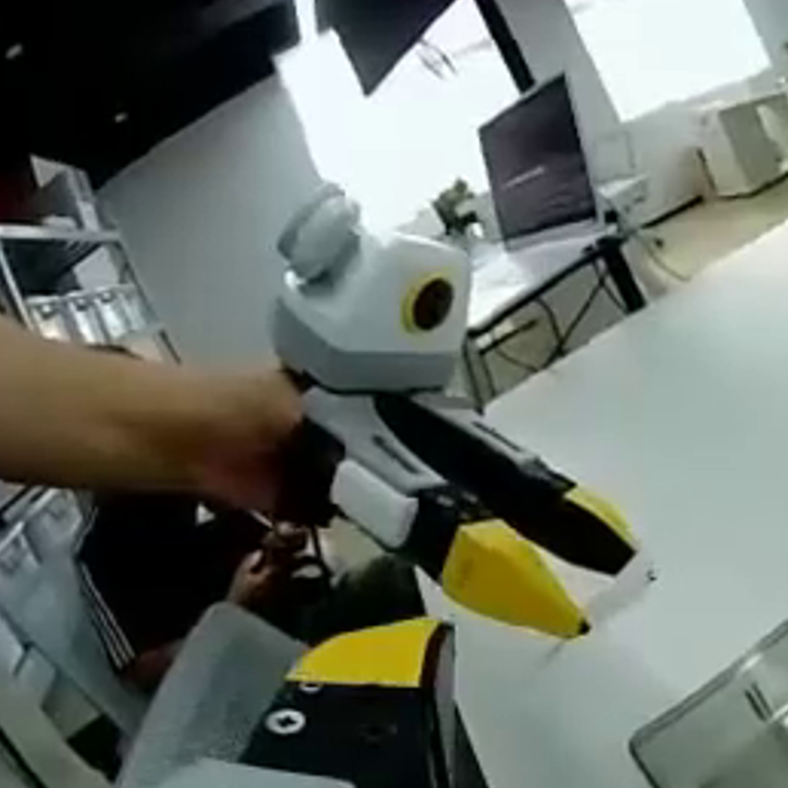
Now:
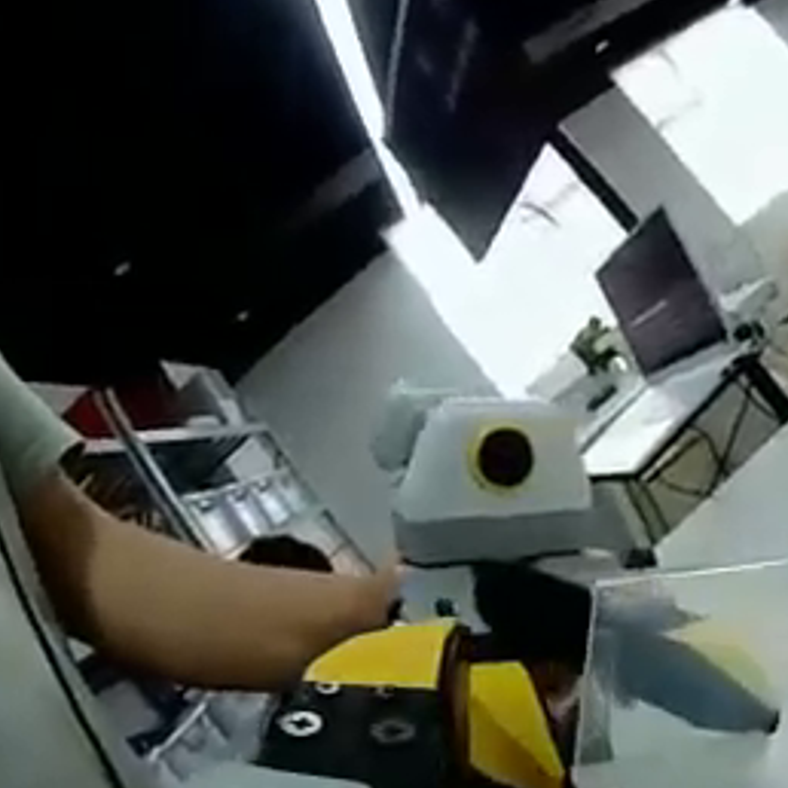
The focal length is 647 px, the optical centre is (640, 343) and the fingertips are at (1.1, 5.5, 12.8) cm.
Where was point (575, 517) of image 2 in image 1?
[450, 362]
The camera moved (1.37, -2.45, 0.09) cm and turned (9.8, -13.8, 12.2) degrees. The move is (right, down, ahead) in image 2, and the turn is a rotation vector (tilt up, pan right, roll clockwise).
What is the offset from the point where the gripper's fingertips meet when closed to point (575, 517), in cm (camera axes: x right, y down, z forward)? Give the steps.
Same point in image 1: (450, 362)
Lens distortion: too large to triangulate
Estimated depth ≈ 24.7 cm
Right of the camera ≈ -2.6 cm
Down from the camera ≈ 6.9 cm
From the fingertips = (right, down, depth) - fingertips = (-2.6, 6.9, 24.7) - (1.1, 5.5, 12.8) = (-3.7, 1.4, 11.9) cm
Between the fingers? no
